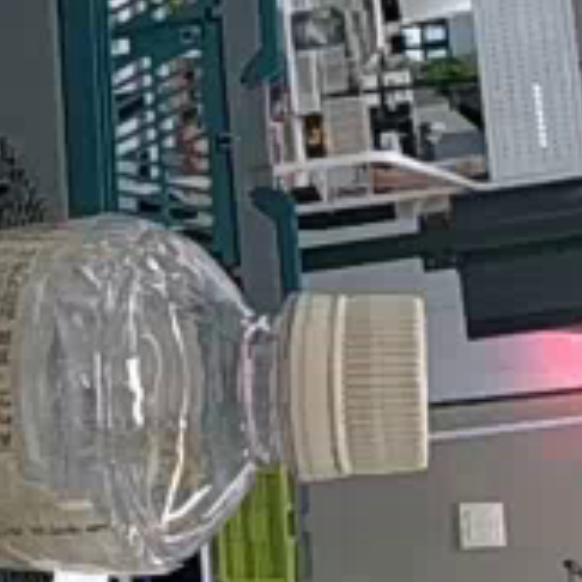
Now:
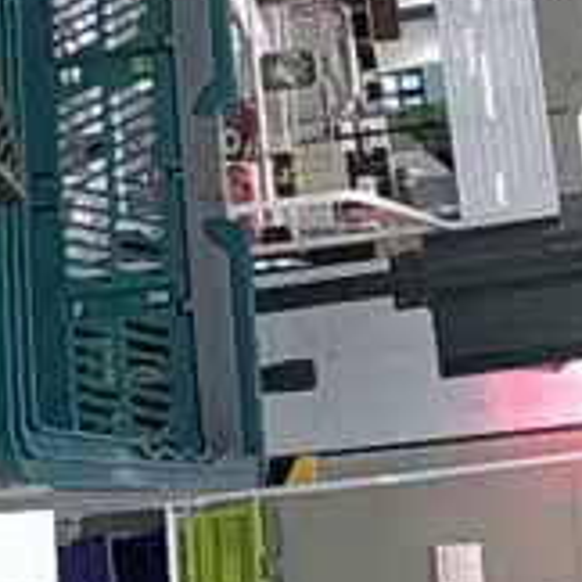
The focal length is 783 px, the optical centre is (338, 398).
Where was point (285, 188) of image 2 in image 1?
[315, 149]
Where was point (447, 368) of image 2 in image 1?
[475, 329]
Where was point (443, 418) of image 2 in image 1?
[472, 378]
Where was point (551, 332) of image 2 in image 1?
[580, 294]
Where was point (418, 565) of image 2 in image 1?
[441, 523]
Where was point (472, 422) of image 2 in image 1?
[500, 382]
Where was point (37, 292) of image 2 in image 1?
hidden
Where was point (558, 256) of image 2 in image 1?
out of view
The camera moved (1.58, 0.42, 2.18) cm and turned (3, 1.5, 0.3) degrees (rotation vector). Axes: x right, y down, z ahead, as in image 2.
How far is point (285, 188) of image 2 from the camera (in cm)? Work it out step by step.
Match in image 1: (315, 149)
Lens distortion: small
Without the rotation = (315, 149) rotated by (-3, -1.5, -0.3) degrees = (294, 193)
Parallax in x = 294 - 285 = 9 px, too small to triangulate
Estimated depth ≈ 144.3 cm
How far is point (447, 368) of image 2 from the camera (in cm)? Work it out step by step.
Match in image 1: (475, 329)
Lens distortion: small
Without the rotation = (475, 329) rotated by (-3, -1.5, -0.3) degrees = (453, 370)
Parallax in x = 453 - 447 = 6 px, too small to triangulate
Estimated depth ≈ 160.5 cm
